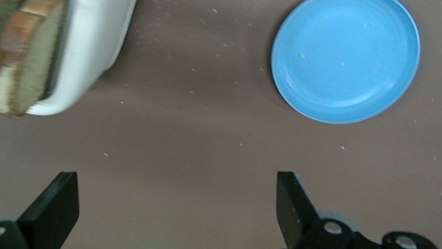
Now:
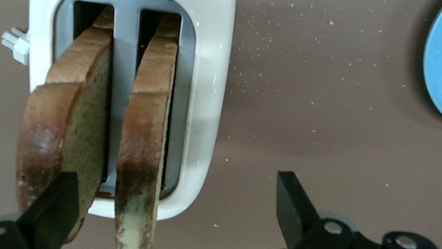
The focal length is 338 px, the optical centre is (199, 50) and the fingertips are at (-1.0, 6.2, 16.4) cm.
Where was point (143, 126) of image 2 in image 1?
[17, 28]
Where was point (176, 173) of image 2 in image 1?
[55, 82]
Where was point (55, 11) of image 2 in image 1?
out of view
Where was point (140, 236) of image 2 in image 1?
[8, 95]
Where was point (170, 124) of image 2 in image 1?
[58, 47]
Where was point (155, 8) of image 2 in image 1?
out of view
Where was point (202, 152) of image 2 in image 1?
[75, 70]
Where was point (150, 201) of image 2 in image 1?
[17, 73]
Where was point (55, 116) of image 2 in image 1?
out of view
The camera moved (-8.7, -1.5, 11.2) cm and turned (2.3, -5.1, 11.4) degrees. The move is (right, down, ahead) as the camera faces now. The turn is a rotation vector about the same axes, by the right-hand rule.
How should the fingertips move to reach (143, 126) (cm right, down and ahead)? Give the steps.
Match in image 1: (17, 28)
Lens distortion: small
With the camera's turn undone = (17, 28) rotated by (-2.3, 5.1, -11.4) degrees = (55, 74)
Disparity in x = 55 - 143 = -88 px
Pixels from centre = 55 - 199 = -144 px
Depth = (focal length * move right - pixels from centre * move ahead) / disparity = (338 * (-8.7) - (-144) * 11.2) / (-88) = (-2940.6 - (-1612.8)) / (-88) = -1327.8 / (-88) = 15.1 cm
Right of the camera = (x - centre x) * depth / focal length = (143 - 199) * 15.1 / 338 = -2.5 cm
Down from the camera = (y - centre y) * depth / focal length = (126 - 50) * 15.1 / 338 = 3.4 cm
Offset = (right, down, depth) - fingertips = (-2.5, 3.4, 15.1) - (-1.0, 6.2, 16.4) = (-1.5, -2.8, -1.3) cm
Between the fingers? no
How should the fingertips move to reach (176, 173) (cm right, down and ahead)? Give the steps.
Match in image 1: (55, 82)
Lens distortion: small
With the camera's turn undone = (55, 82) rotated by (-2.3, 5.1, -11.4) degrees = (99, 119)
Disparity in x = 99 - 176 = -77 px
Pixels from centre = 99 - 199 = -100 px
Depth = (focal length * move right - pixels from centre * move ahead) / disparity = (338 * (-8.7) - (-100) * 11.2) / (-77) = (-2940.6 - (-1120)) / (-77) = -1820.6 / (-77) = 23.6 cm
Right of the camera = (x - centre x) * depth / focal length = (176 - 199) * 23.6 / 338 = -1.6 cm
Down from the camera = (y - centre y) * depth / focal length = (173 - 50) * 23.6 / 338 = 8.6 cm
Offset = (right, down, depth) - fingertips = (-1.6, 8.6, 23.6) - (-1.0, 6.2, 16.4) = (-0.6, 2.4, 7.2) cm
Between the fingers? no
